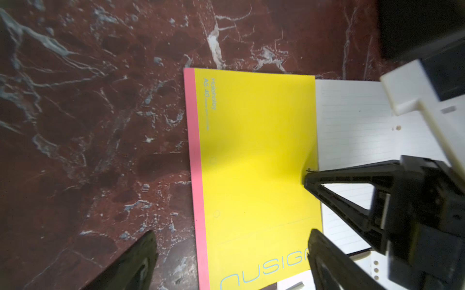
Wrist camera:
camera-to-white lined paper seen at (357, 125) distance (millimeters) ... 221
